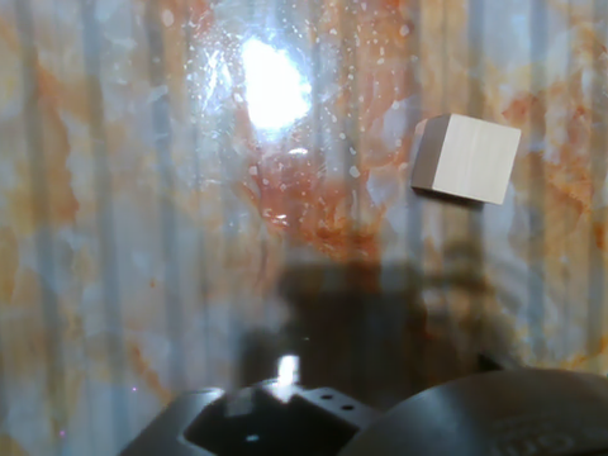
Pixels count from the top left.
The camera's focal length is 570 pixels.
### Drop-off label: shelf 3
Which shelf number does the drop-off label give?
Shelf 3

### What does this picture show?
A pale wooden cube sits on a glossy, marbled orange and grey surface, with dark gripper parts along the bottom edge and a shadow in front of them.

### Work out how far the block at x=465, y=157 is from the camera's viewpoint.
373 millimeters.

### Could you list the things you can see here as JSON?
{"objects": ["pale wooden cube", "glossy marbled orange and grey surface", "dark gripper parts", "bright light reflection", "dark shadow"]}

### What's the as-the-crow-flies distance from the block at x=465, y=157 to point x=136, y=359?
277 millimeters.

